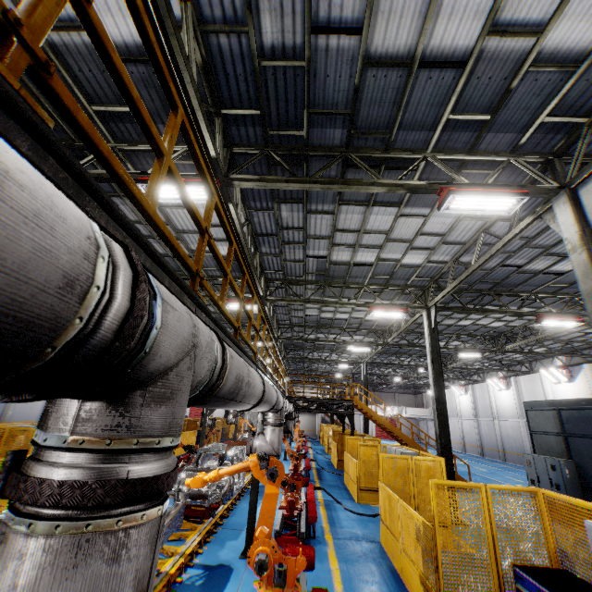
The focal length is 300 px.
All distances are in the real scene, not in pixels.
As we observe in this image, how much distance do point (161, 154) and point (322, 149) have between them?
569 cm

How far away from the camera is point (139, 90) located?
607 centimetres

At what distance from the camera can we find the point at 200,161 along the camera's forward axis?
286 cm

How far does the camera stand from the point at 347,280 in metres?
13.9

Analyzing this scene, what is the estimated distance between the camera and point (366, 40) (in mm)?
4961

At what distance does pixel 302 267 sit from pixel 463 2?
9.34m

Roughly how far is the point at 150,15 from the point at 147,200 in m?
1.14

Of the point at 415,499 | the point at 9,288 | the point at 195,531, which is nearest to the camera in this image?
the point at 9,288

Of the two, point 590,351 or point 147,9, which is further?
point 590,351

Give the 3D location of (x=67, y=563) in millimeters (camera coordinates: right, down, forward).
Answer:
(-650, 760, 840)

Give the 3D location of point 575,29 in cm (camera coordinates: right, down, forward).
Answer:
(445, -424, 471)

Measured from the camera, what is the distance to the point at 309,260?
40.4 feet

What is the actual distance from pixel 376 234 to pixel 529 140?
461 centimetres

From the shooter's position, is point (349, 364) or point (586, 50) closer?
point (586, 50)

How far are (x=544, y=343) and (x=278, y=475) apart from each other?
24844 millimetres

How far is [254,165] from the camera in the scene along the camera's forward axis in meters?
7.73

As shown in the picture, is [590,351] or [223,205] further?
[590,351]

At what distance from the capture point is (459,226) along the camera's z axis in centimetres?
955

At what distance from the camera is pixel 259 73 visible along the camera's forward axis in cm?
556

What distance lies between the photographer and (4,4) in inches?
40.6

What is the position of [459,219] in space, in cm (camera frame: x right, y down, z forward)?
(504, -235, 913)

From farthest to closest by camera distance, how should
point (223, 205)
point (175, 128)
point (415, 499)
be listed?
point (415, 499)
point (223, 205)
point (175, 128)

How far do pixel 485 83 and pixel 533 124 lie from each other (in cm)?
158
